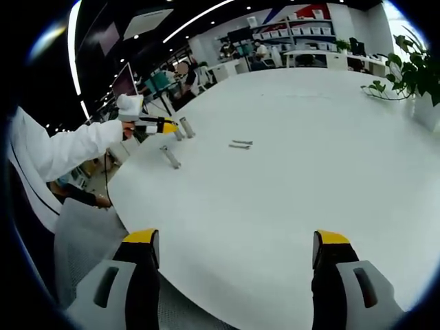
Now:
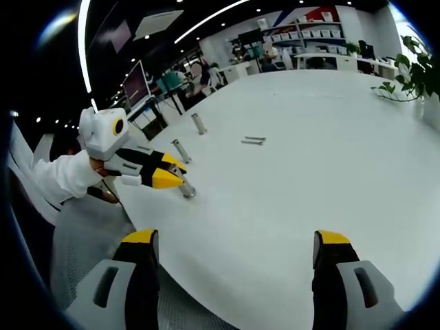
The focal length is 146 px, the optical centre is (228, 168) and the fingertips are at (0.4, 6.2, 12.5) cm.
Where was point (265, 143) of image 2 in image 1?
[252, 147]
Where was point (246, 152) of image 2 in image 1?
[234, 156]
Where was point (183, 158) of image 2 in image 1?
[173, 163]
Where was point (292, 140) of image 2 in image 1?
[280, 143]
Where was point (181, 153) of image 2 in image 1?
[170, 159]
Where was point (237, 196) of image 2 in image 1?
[227, 201]
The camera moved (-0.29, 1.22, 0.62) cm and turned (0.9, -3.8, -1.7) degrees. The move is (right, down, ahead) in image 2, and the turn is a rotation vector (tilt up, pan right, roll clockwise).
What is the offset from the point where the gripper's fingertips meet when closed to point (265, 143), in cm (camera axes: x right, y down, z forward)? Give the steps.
In image 1: (252, 147)
Lens distortion: small
Corrected for the turn = (252, 147) rotated by (-0.9, 3.8, 1.7) degrees = (263, 150)
Disparity in y = 150 − 143 = 7 px, too small to triangulate
Depth ≈ 28.3 cm
Right of the camera ≈ 7.4 cm
Down from the camera ≈ -5.1 cm
Offset = (right, down, depth) − fingertips = (7.4, -5.1, 28.3) − (0.4, 6.2, 12.5) = (7.0, -11.3, 15.8) cm
Between the fingers? no
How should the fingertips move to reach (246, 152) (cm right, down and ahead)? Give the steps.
In image 1: (234, 156)
Lens distortion: small
Corrected for the turn = (234, 156) rotated by (-0.9, 3.8, 1.7) degrees = (244, 159)
Disparity in y = 159 − 152 = 7 px, too small to triangulate
Depth ≈ 28.3 cm
Right of the camera = (x − centre x) × depth / focal length = (246 − 228) × 28.3 / 146 = 3.5 cm
Down from the camera = (y − centre y) × depth / focal length = (152 − 168) × 28.3 / 146 = -3.1 cm
Offset = (right, down, depth) − fingertips = (3.5, -3.1, 28.3) − (0.4, 6.2, 12.5) = (3.1, -9.3, 15.8) cm
Between the fingers? no
